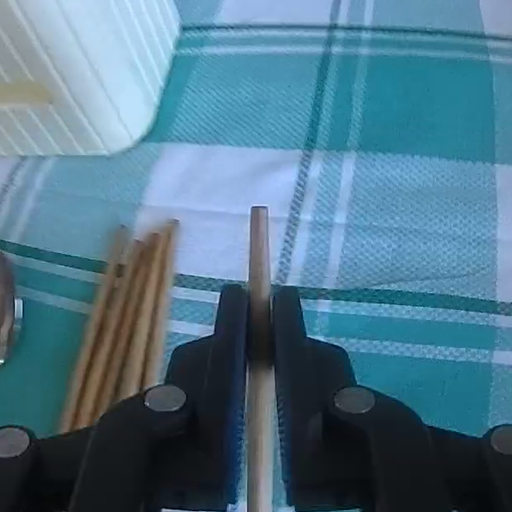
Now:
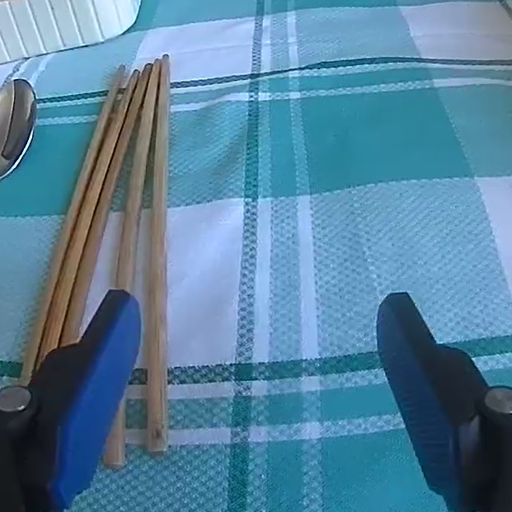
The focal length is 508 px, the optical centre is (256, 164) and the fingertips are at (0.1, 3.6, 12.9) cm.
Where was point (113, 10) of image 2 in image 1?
[117, 124]
